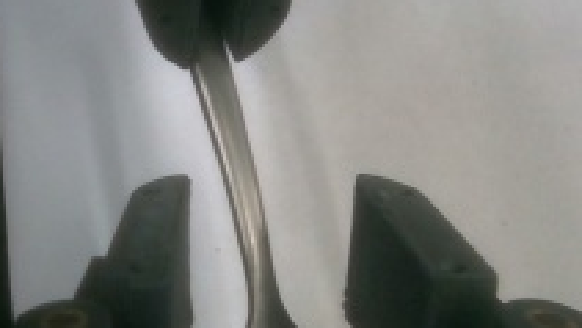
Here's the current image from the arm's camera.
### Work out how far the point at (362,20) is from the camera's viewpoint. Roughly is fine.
The point at (362,20) sits about 19 cm away.

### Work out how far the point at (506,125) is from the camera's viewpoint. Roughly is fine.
The point at (506,125) sits about 19 cm away.

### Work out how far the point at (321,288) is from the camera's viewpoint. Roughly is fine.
The point at (321,288) sits about 17 cm away.

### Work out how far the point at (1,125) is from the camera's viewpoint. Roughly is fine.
The point at (1,125) sits about 16 cm away.

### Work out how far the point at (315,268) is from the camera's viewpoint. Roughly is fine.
The point at (315,268) sits about 17 cm away.

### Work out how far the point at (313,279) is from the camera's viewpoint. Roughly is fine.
The point at (313,279) sits about 17 cm away.

